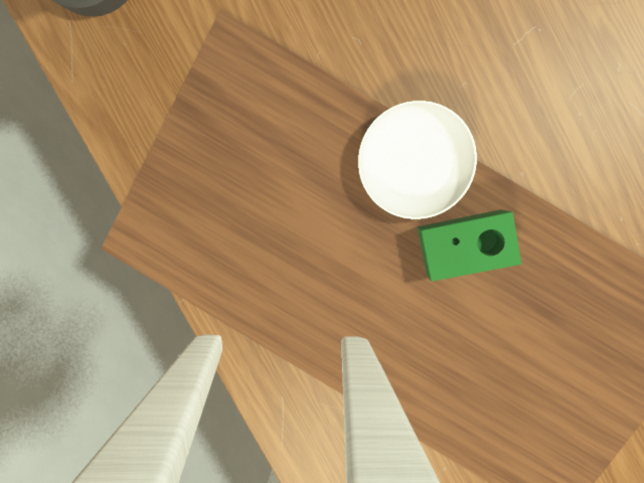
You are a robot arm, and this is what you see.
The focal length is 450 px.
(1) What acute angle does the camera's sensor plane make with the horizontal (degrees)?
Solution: 9
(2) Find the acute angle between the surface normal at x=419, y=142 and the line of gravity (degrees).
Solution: 0
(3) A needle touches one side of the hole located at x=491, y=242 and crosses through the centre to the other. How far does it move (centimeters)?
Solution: 2
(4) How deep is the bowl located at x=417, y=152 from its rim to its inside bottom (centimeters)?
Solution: 2
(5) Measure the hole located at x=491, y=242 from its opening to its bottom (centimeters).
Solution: 2
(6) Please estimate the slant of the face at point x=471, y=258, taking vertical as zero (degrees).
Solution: 90
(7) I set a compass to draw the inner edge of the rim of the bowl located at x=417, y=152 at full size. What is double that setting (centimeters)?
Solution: 9
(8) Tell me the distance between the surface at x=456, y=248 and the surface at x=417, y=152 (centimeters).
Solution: 8
